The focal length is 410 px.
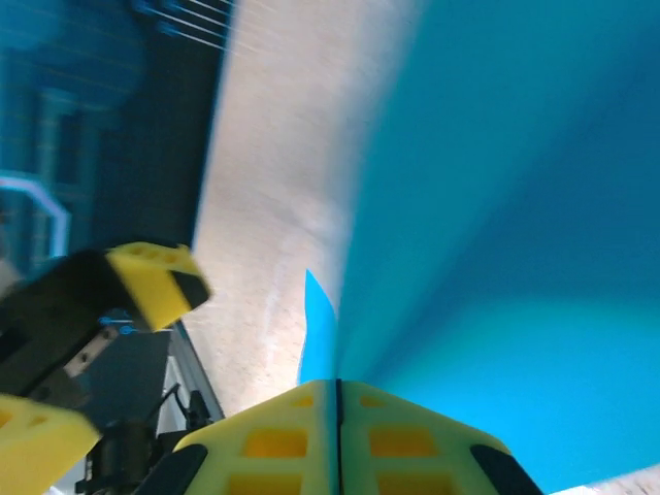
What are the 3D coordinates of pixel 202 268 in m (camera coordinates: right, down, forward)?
(-0.214, 0.028, 0.670)

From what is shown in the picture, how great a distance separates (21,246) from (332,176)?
0.589 m

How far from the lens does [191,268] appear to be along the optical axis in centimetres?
22.4

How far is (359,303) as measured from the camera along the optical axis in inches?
11.91

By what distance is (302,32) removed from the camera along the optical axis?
0.428m

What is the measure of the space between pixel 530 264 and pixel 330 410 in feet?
0.514

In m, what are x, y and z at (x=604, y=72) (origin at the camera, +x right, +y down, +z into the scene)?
(0.120, -0.079, 0.175)

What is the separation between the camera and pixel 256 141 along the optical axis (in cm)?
51.2

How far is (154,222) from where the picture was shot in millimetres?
739

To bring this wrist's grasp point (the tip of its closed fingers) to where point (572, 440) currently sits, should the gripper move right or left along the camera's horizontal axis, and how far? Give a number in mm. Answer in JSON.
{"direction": "right", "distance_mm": 102}

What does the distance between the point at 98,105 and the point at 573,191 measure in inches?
27.61

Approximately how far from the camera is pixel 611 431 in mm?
159

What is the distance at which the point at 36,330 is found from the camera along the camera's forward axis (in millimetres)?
208

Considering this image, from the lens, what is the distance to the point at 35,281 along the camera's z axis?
21.1cm

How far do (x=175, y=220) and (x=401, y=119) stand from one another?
58.6cm

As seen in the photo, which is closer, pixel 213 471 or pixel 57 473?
pixel 213 471

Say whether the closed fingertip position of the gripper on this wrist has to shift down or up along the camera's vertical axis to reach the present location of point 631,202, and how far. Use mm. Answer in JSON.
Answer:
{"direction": "up", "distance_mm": 54}

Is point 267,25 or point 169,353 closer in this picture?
point 267,25

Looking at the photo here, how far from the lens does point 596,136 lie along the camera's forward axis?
0.575 ft

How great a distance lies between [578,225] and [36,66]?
2.408 feet

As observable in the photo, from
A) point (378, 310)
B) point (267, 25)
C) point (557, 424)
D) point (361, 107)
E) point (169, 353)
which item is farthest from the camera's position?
point (169, 353)

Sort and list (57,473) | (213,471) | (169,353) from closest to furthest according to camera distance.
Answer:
(213,471), (57,473), (169,353)

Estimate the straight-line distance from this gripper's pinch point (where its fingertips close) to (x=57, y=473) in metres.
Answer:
0.119

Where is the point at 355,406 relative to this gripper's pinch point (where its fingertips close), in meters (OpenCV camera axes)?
(0.003, -0.006, -0.018)

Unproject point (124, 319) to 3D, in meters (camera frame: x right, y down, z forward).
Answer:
(-0.131, 0.043, 0.254)

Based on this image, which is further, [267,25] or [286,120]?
[267,25]

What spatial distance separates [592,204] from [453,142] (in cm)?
9.0
